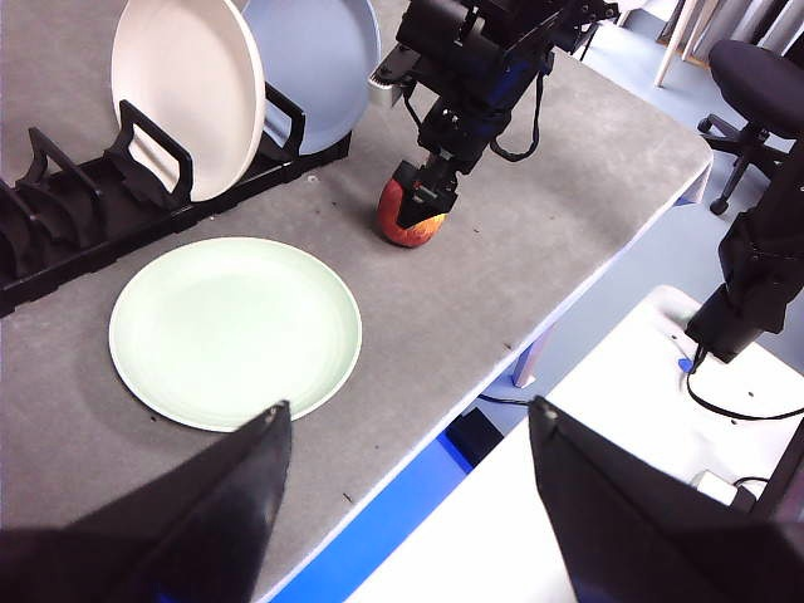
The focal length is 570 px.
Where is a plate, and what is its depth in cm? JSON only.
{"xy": [235, 325], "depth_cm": 49.7}
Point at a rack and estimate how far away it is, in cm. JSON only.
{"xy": [77, 219], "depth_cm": 50.6}
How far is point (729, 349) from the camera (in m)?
0.600
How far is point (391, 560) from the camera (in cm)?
41.8
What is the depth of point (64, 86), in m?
0.658
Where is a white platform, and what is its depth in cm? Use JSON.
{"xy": [486, 547], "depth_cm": 43.9}
